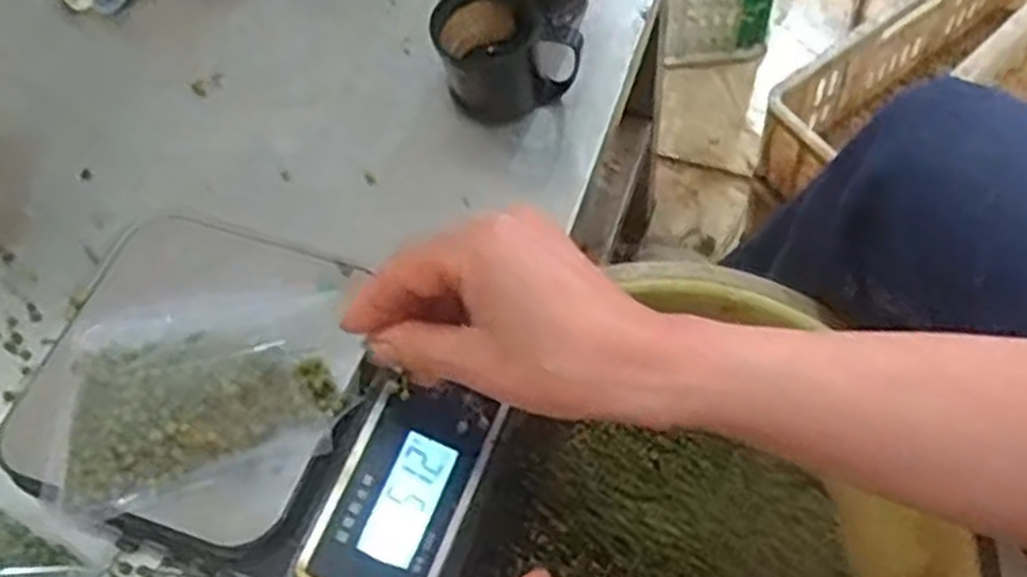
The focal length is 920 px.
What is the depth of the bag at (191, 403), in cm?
41.3
